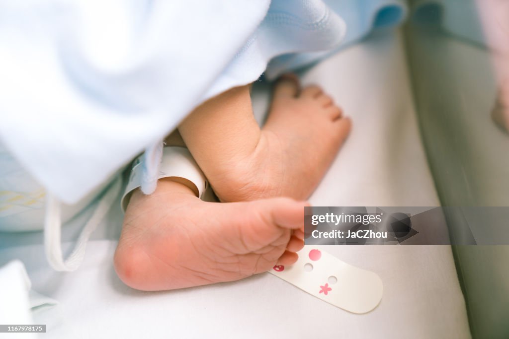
camera depth of the white hospital id bracelet @ (168,169): 254 mm
